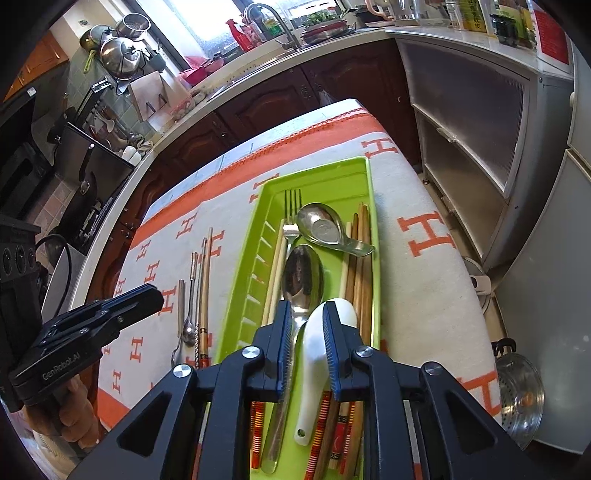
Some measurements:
From the lens, the surface at (344, 93) is about 0.706 m away.
From the lens, the surface at (450, 201) is about 0.745 m away.
From the lens, the surface at (144, 388) is about 0.224 m away.
From the lens, the surface at (338, 225) is about 0.213 m away.
From the lens, the surface at (402, 74) is about 0.617 m away.
From the lens, the surface at (423, 155) is about 0.849 m away.
